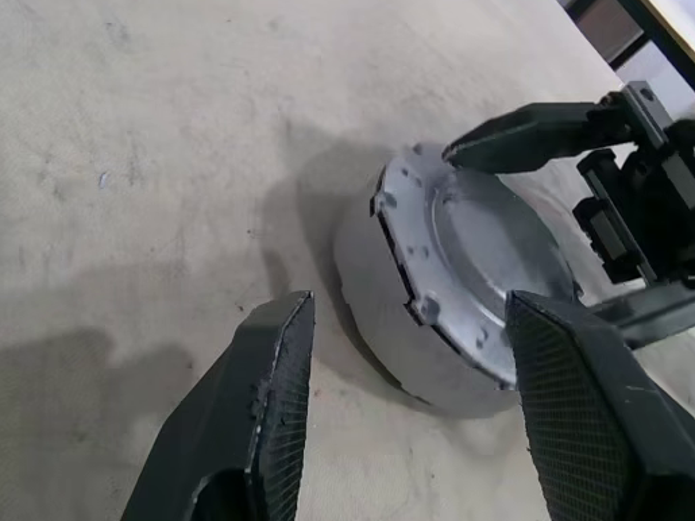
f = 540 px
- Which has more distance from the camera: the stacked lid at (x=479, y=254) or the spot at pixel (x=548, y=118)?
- the spot at pixel (x=548, y=118)
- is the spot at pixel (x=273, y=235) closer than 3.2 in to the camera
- nope
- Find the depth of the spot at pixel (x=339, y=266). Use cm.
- roughly 16.3 cm
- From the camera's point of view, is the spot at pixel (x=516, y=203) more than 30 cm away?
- nope
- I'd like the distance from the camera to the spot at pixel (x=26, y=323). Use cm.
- roughly 11.4 cm
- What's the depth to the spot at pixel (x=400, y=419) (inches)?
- roughly 6.2 in
